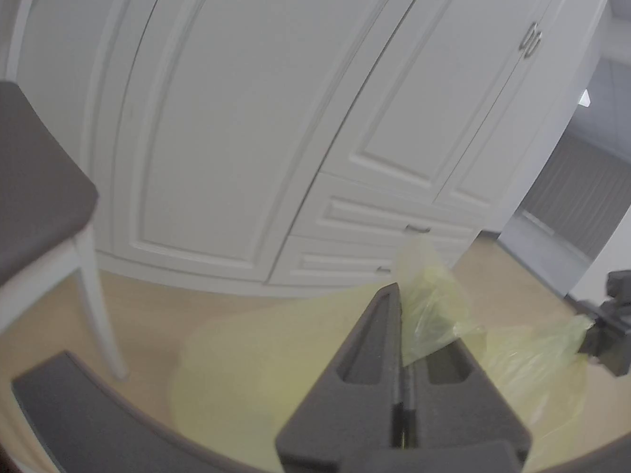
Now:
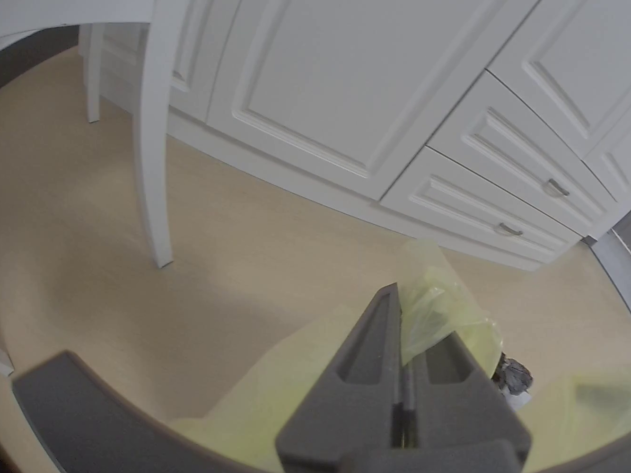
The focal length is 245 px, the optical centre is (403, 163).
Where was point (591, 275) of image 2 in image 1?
[498, 268]
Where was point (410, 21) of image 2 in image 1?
[246, 154]
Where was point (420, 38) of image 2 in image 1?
[257, 164]
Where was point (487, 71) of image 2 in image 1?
[320, 171]
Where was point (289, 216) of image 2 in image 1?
[200, 312]
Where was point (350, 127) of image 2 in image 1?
[225, 236]
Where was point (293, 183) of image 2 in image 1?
[195, 283]
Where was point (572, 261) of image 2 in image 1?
[476, 261]
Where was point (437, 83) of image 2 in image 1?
[281, 191]
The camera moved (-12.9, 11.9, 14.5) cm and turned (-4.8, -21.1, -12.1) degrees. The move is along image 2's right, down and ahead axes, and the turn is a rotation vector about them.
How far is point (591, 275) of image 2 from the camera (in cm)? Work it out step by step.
Match in image 1: (498, 268)
Lens distortion: too large to triangulate
Depth ~ 139.2 cm
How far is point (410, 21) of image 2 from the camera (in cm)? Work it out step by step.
Match in image 1: (246, 154)
Lens distortion: too large to triangulate
Depth ~ 34.6 cm
